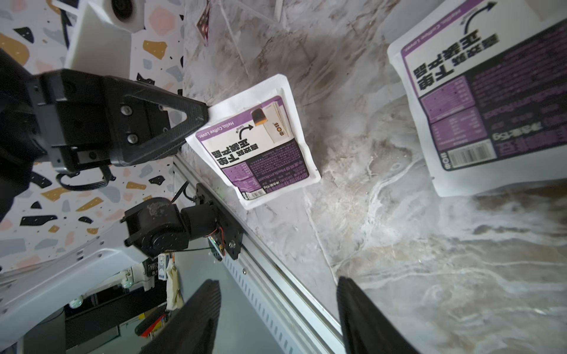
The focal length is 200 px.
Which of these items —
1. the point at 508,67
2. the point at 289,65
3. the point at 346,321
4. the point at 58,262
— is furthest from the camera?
the point at 58,262

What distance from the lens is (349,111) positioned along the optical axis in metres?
0.193

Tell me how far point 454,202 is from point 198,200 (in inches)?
17.65

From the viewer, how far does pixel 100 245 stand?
302 millimetres

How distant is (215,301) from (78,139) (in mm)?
152

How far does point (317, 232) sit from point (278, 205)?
71mm

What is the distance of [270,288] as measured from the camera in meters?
0.318

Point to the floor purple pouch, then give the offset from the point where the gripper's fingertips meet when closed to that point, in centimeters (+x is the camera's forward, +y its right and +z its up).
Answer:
(491, 91), offset (2.3, 12.6, 9.7)

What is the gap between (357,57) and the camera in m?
0.183

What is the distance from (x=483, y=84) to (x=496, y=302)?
133 mm

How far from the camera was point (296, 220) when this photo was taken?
0.263m

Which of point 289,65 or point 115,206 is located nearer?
point 289,65

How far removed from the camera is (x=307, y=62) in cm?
22.4

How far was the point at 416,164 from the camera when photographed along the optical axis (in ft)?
0.519

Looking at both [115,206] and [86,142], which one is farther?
[115,206]

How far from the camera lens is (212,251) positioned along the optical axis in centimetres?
47.6

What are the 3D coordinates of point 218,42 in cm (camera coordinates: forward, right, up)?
(36.4, -11.1, 22.9)

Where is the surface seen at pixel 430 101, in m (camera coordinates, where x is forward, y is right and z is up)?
(0.143, 0.109, 0.050)
